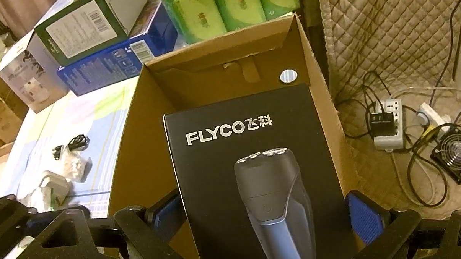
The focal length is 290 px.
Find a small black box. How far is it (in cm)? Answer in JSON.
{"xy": [264, 205], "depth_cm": 11.5}
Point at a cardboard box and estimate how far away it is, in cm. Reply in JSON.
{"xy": [95, 15], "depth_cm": 44.4}
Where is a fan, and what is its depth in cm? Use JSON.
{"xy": [456, 153], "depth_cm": 59.7}
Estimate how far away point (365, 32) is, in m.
0.650
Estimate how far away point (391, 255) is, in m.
0.065
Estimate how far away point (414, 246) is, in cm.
7.6
